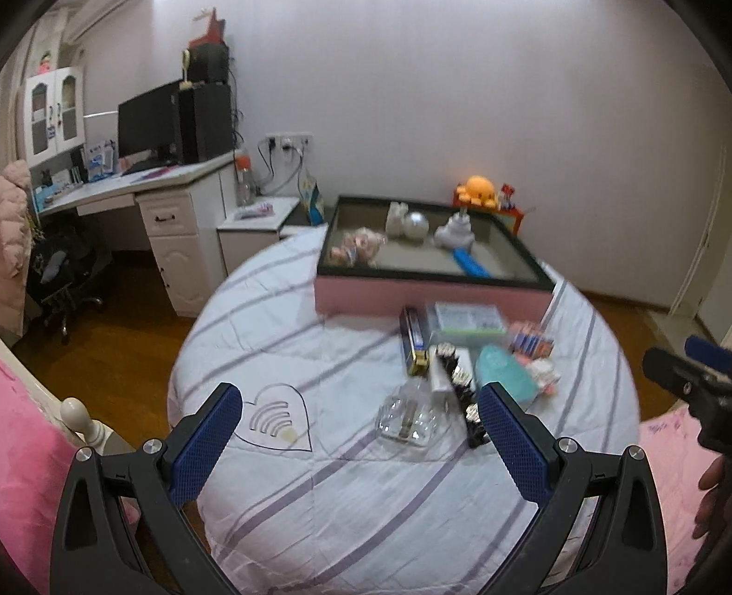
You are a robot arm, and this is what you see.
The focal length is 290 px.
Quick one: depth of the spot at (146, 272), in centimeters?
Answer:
155.4 centimeters
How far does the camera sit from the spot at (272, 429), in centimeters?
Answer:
19.1 centimeters
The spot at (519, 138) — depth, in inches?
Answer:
45.3 inches
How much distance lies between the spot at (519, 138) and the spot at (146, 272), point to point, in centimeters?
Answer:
242.9 centimeters
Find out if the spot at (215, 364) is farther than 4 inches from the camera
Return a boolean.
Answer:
true
